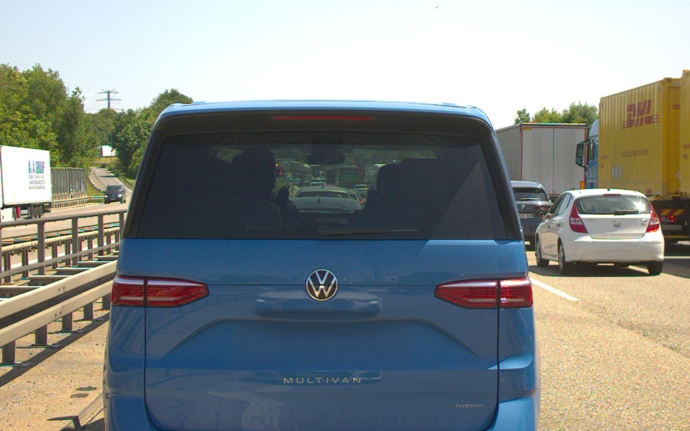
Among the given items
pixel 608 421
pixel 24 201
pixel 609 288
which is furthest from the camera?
pixel 24 201

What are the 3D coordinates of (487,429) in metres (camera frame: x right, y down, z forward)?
(0.58, 0.86, 6.28)

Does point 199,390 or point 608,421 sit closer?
point 199,390

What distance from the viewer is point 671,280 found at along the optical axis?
25.0 metres

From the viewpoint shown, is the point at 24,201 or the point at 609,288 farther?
the point at 24,201

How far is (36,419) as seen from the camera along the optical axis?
31.1 ft

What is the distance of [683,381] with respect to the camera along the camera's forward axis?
1210cm

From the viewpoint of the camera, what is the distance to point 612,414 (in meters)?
10.3

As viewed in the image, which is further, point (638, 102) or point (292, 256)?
point (638, 102)

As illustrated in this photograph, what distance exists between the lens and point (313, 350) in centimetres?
619

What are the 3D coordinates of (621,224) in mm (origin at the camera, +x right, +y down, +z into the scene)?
(4652, 154, 26094)

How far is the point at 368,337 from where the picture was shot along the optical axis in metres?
6.25

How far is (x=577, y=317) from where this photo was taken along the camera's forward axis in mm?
17857

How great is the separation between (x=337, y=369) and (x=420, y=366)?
13.2 inches

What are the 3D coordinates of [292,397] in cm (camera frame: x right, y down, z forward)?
(-21, 72, 622)

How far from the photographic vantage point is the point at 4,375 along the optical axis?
11524mm

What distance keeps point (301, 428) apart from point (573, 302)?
46.7ft

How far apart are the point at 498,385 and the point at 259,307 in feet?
3.30

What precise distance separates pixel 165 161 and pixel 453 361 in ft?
4.69

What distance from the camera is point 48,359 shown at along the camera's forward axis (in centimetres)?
1259

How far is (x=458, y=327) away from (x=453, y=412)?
1.11 ft

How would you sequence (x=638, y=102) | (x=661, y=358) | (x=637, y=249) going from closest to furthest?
(x=661, y=358), (x=637, y=249), (x=638, y=102)

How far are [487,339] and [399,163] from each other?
789mm
